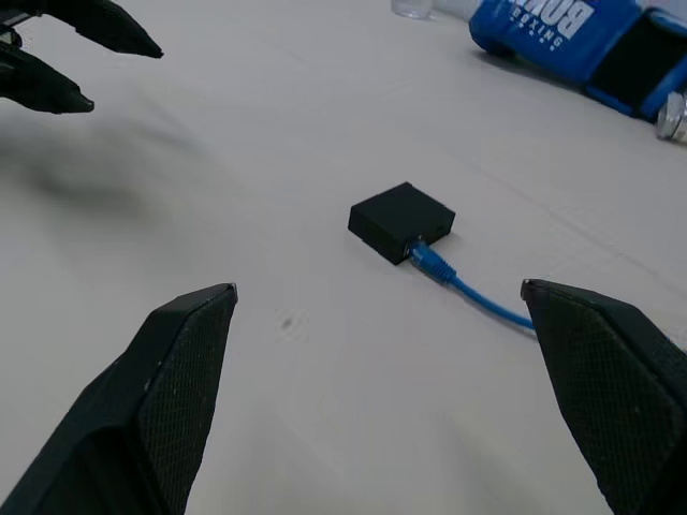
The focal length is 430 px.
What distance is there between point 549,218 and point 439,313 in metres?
0.159

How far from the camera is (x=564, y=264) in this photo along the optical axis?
0.296 m

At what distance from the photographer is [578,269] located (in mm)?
293

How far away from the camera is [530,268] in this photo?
288 mm

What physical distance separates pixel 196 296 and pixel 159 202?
0.718 feet

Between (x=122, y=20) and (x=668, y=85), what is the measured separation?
2.000ft

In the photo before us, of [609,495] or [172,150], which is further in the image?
[172,150]

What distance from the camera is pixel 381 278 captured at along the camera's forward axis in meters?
0.259

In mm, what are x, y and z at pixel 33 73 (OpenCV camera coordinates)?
(-156, -95, 217)

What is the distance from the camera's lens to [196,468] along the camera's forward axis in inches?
3.09

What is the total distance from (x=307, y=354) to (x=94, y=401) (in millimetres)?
151

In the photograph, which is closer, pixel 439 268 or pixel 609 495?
pixel 609 495

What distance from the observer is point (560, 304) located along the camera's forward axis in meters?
0.087

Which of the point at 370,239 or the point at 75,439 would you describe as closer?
the point at 75,439

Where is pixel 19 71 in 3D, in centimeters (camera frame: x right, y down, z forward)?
(-16.1, -9.5, 21.5)

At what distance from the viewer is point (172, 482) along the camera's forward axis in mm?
66

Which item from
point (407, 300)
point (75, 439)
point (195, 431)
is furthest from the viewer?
point (407, 300)

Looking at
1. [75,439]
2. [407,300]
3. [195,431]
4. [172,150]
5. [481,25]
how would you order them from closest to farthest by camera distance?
[75,439]
[195,431]
[407,300]
[172,150]
[481,25]

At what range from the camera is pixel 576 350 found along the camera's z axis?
0.265ft

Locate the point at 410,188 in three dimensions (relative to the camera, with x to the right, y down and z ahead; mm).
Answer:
(50, -48, 293)

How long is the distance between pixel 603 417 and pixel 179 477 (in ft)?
0.235

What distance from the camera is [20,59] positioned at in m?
0.214

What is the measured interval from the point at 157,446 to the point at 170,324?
0.020m
